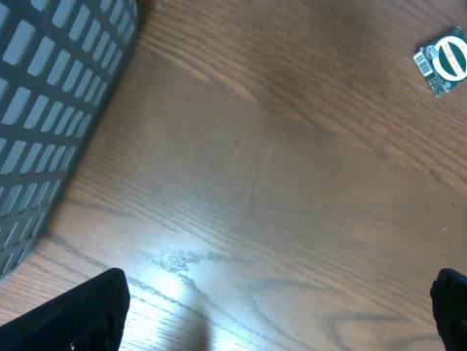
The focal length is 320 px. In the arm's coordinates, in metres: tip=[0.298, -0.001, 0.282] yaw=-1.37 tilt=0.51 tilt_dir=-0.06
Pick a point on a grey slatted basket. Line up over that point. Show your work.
Grey slatted basket: at (49, 48)
Where the gripper would land: (241, 212)
Offset right in the image ≈ -0.139 m
Offset up in the image ≈ 0.124 m
Image right, in the arm's axes = (cos(yaw), sin(yaw)) = (cos(-1.37), sin(-1.37)) = (0.199, -0.980)
Image up, in the arm's axes = (-sin(yaw), cos(yaw)) = (0.980, 0.199)
Move = offset right × image right + offset up × image up = -0.139 × (0.199, -0.980) + 0.124 × (0.980, 0.199) = (0.094, 0.161) m
New position = tip + move = (0.298, -0.001) + (0.094, 0.161) = (0.392, 0.160) m
Distance to move = √(0.094² + 0.161²) = 0.186 m
Lined up already (within 0.02 m)? 0.186 ≥ 0.02, so no
